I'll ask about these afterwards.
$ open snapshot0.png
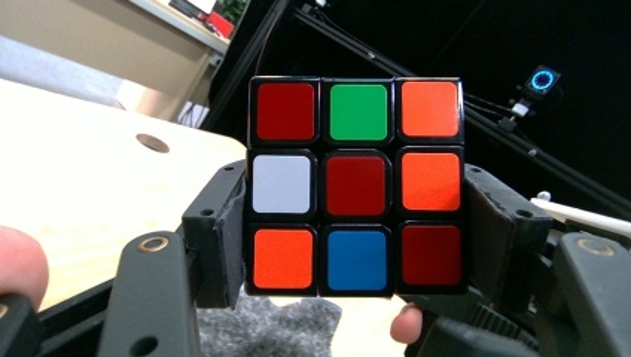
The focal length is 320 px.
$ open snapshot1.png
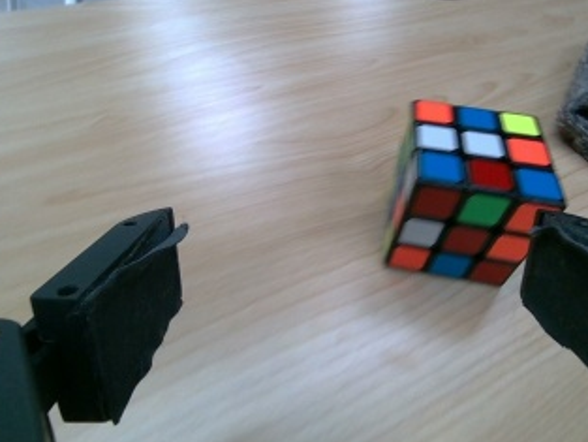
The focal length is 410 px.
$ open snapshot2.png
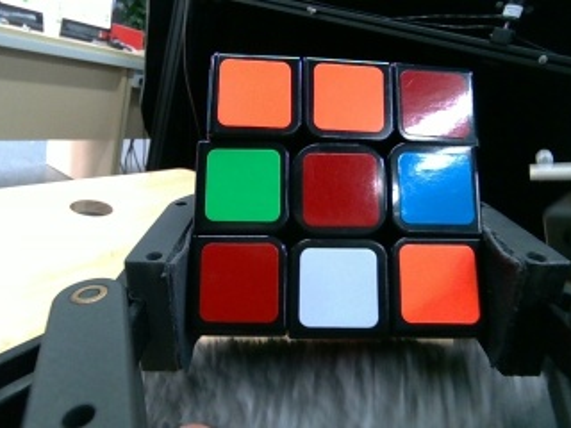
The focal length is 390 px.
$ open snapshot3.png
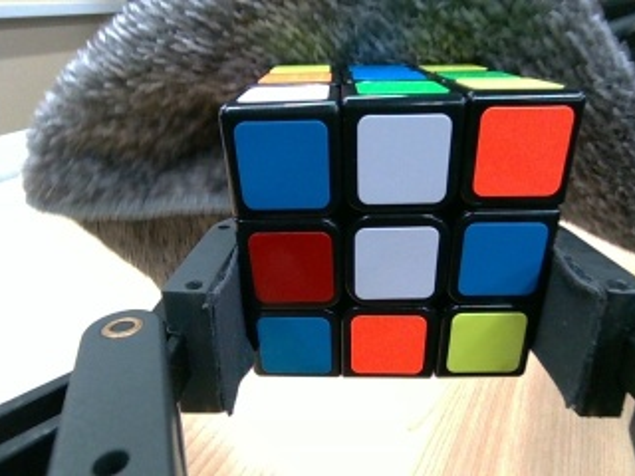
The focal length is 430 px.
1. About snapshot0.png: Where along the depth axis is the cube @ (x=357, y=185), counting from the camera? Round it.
0.09 metres
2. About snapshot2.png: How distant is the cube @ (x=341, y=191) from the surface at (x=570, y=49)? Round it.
1.24 metres
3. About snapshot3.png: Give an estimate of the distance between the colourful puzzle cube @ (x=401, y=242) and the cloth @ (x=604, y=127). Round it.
0.07 metres
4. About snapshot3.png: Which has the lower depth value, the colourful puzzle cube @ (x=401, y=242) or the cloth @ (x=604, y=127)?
The colourful puzzle cube
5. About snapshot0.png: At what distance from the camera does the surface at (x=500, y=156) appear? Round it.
1.11 metres
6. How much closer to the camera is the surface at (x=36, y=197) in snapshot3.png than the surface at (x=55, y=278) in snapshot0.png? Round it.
0.08 metres
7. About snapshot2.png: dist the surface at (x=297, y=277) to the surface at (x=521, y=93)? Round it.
1.22 metres
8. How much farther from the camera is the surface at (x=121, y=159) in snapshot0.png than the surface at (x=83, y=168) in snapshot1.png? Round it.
0.14 metres
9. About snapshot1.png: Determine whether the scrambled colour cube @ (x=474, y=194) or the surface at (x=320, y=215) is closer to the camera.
The scrambled colour cube @ (x=474, y=194)
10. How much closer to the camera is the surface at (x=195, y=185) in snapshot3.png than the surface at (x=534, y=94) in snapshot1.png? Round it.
0.16 metres
